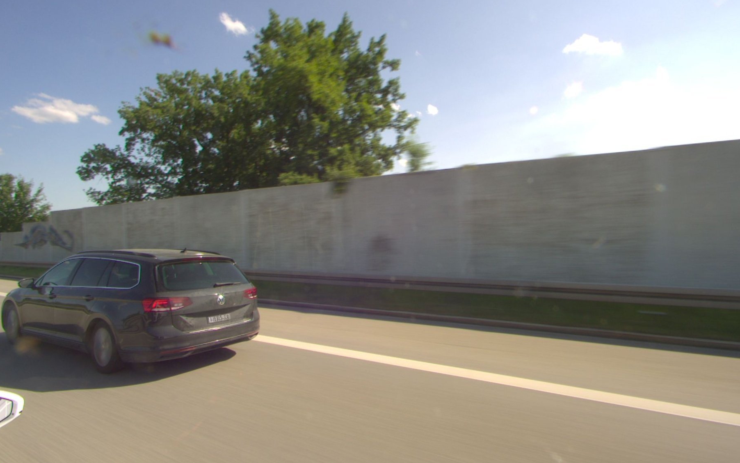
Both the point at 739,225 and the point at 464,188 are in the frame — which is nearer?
the point at 739,225

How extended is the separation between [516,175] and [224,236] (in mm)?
10524

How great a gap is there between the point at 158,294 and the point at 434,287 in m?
5.53

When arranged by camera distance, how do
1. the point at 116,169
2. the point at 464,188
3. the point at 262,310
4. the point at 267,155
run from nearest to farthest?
the point at 262,310 < the point at 464,188 < the point at 267,155 < the point at 116,169

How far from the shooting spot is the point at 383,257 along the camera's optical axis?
11378 millimetres

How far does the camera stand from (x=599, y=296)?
6.86 meters

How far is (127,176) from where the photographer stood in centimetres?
4227

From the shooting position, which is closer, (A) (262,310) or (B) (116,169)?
(A) (262,310)

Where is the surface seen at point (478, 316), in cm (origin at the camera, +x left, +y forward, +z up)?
(-209, 765, -157)

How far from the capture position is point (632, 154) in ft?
27.0

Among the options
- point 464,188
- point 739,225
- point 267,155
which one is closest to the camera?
point 739,225

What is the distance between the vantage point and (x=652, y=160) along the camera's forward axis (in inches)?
317

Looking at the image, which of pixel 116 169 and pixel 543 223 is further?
pixel 116 169

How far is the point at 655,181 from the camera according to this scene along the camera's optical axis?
316 inches

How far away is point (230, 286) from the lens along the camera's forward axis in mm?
3936

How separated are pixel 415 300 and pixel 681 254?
211 inches

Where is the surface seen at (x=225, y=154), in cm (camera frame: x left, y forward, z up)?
(1509, 4276, 776)

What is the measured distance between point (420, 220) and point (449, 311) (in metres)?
3.28

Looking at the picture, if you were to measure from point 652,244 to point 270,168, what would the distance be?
38106 mm

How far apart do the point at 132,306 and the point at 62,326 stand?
1861mm

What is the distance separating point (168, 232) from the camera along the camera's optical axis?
16879 mm

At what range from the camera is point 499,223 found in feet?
31.7

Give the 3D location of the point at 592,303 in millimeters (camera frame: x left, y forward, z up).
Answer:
(-4307, 7675, -1342)
